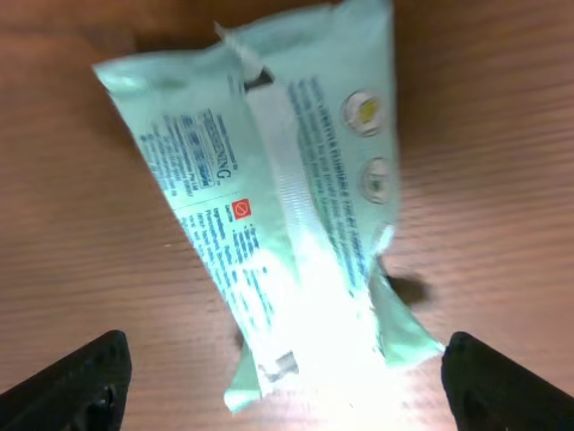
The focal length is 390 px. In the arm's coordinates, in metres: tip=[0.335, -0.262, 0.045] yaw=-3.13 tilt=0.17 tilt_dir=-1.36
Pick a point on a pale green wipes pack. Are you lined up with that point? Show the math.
Pale green wipes pack: at (257, 114)
Going straight down, the gripper lands at: (282, 306)
Error right in the picture: about -0.007 m
Error up in the picture: about 0.056 m
Picture right, in the arm's axes = (cos(yaw), sin(yaw)) = (cos(-3.13), sin(-3.13)) = (-1.000, -0.012)
Picture up, in the arm's axes = (-sin(yaw), cos(yaw)) = (0.012, -1.000)
Move = error right * picture right + error up * picture up = -0.007 * (-1.000, -0.012) + 0.056 * (0.012, -1.000) = (0.008, -0.056) m
Target = tip + move = (0.335, -0.262) + (0.008, -0.056) = (0.343, -0.318) m
Distance to move = sqrt(0.008^2 + (-0.056)^2) = 0.057 m
Lined up (within 0.02 m)? 0.057 >= 0.02, so no
